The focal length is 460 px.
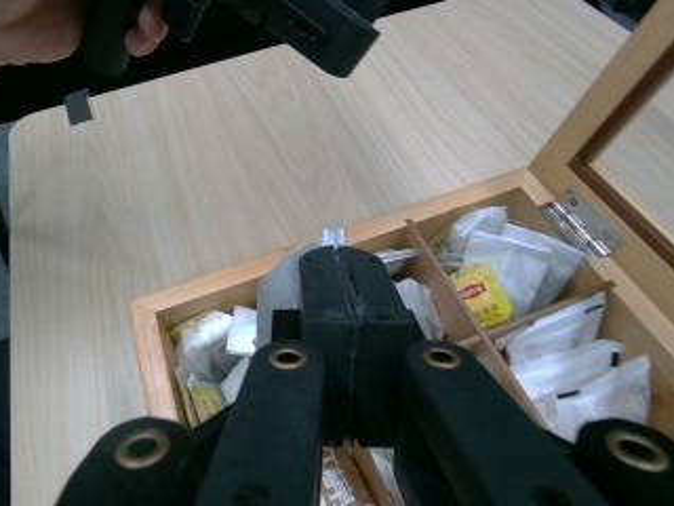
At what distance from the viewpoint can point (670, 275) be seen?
217mm

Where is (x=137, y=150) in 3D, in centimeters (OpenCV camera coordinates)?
(-17.2, -8.9, 38.1)

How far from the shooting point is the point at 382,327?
0.081m

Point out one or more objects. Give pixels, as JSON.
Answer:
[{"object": "grey-white tea bag", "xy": [331, 237]}]

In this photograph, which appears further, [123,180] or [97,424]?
[123,180]

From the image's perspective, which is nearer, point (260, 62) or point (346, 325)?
point (346, 325)

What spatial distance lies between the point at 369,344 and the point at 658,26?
0.214 meters

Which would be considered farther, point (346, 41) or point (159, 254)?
point (159, 254)

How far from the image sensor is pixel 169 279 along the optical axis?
31.1cm

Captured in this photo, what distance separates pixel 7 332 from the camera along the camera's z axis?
94.3 centimetres

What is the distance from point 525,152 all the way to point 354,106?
148 millimetres

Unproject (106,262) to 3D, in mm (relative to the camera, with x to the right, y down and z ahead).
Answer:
(-167, 7, 317)

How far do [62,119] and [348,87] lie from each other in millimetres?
270

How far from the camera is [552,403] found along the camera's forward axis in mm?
206

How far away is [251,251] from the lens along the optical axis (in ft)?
1.065

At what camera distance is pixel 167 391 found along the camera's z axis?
0.194 m

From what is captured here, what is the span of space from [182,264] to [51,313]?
0.304 ft

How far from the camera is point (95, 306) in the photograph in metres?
0.298
